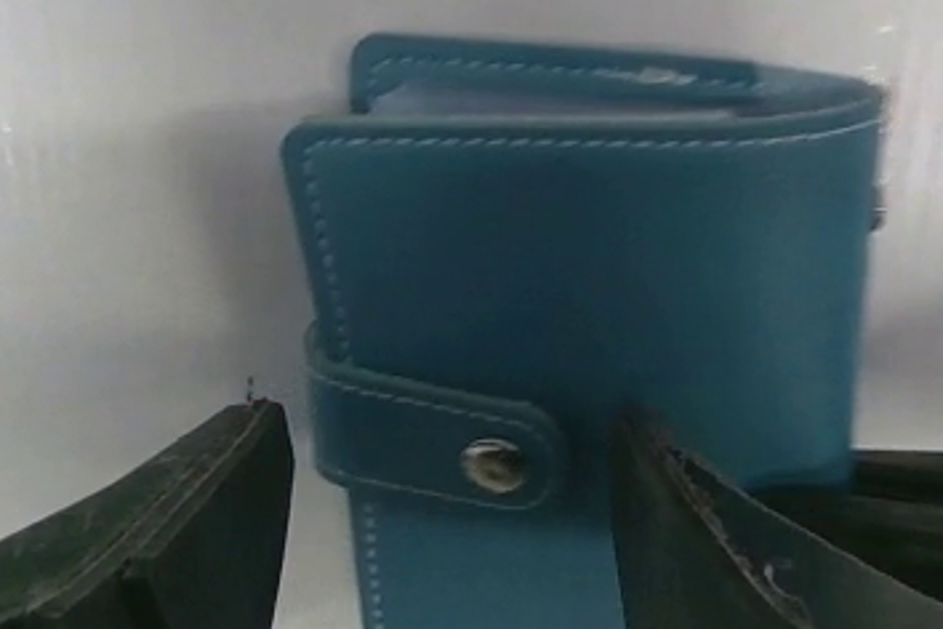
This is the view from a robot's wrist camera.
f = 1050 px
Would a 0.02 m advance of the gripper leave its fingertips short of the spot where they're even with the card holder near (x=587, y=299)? No.
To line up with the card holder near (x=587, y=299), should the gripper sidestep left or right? Right.
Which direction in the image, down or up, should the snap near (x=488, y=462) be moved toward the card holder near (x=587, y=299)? Up.
